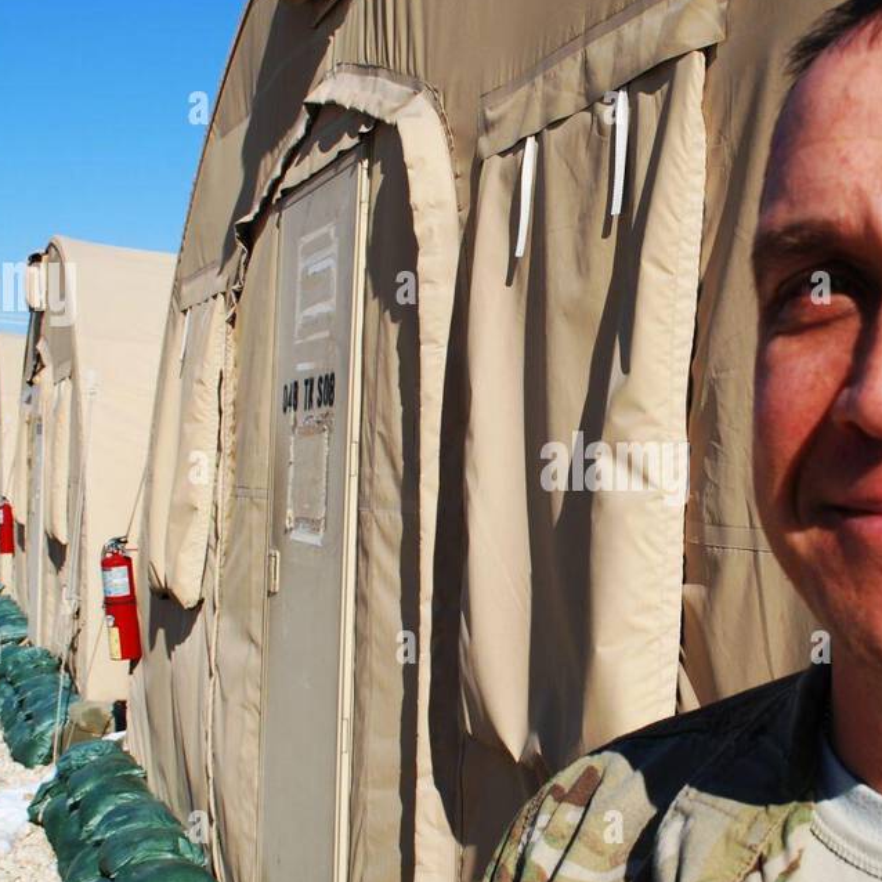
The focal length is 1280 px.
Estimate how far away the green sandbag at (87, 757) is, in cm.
725.8
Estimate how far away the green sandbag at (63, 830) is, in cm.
653.9
